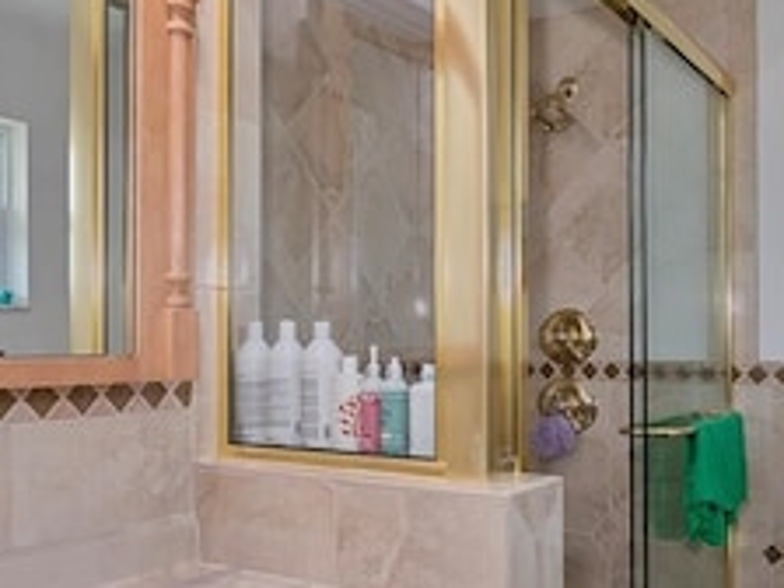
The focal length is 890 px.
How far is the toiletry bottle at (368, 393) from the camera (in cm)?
153.2
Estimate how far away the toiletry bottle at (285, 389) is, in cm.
163.4
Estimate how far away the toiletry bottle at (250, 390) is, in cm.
165.5
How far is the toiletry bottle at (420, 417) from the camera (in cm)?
146.5
